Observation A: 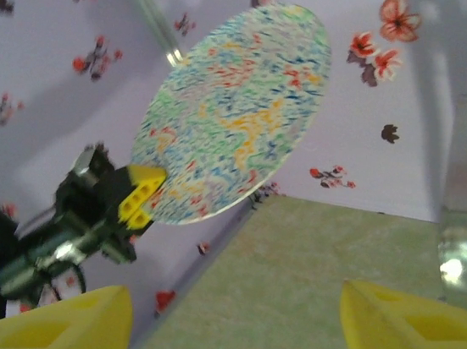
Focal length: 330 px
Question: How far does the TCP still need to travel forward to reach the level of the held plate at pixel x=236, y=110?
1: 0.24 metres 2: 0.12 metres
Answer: 1

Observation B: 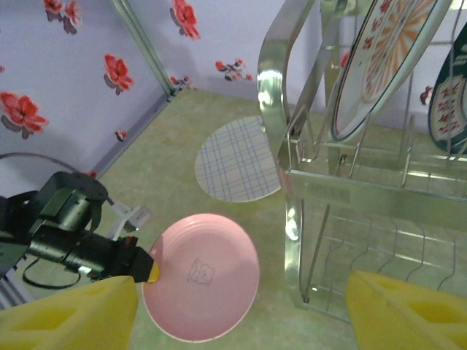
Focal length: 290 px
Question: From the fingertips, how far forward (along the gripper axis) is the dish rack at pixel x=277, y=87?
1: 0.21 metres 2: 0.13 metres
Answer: 2

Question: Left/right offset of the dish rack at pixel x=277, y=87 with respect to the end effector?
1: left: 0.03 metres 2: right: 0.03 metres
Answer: 2

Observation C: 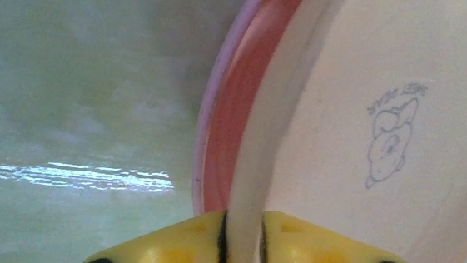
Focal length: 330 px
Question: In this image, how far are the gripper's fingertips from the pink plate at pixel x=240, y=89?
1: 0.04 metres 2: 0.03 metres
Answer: 1

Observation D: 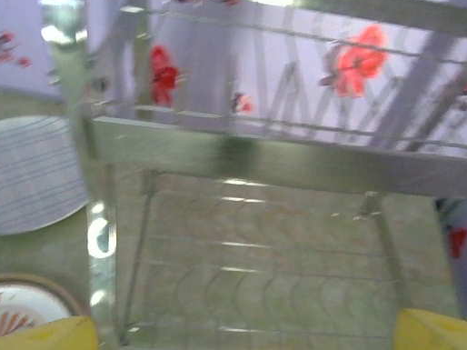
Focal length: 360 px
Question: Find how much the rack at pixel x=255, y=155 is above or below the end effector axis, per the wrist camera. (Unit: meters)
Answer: up: 0.01 metres

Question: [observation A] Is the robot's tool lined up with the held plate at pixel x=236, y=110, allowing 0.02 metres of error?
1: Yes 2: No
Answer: 1

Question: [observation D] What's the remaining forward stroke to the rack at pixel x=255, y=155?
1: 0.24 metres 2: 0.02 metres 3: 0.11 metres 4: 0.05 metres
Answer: 3

